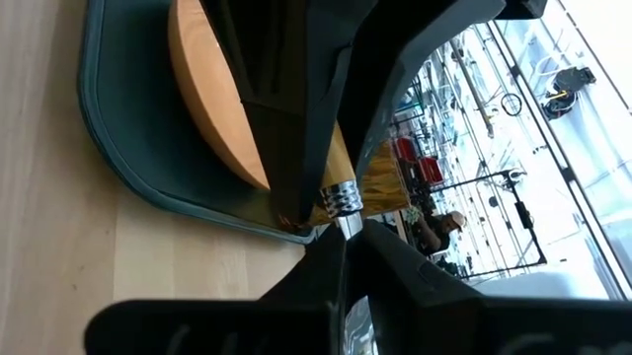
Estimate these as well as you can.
What's the z-distance of the spot at 571,37 from the camera (metres)?
The spot at 571,37 appears at a camera distance of 3.22 metres.

Any idea how far the ribbed collar at 342,201 is from the spot at 489,242 (metres)?
The distance from the ribbed collar at 342,201 to the spot at 489,242 is 3.83 metres.

Now find how far the spot at 571,37 is from the spot at 544,315. Give it in metres.
Measured point to point, the spot at 544,315 and the spot at 571,37 are 4.33 metres apart.

Could you estimate how far the ribbed collar at 342,201 is from the camera (metres)?
The ribbed collar at 342,201 is at a depth of 0.10 metres.

Checking: how far is the spot at 447,107 from my camera right now (metres)?
The camera depth at the spot at 447,107 is 3.93 metres.

Please report how much more distance separates the camera from the spot at 475,196 than from the spot at 544,315. Give it in metres.
Behind the spot at 544,315, at a greater camera distance, sits the spot at 475,196, by 3.52 metres.

Give me the range from the camera to the spot at 165,25. Give it in metres.
From where the picture was taken, the spot at 165,25 is about 0.29 metres away.

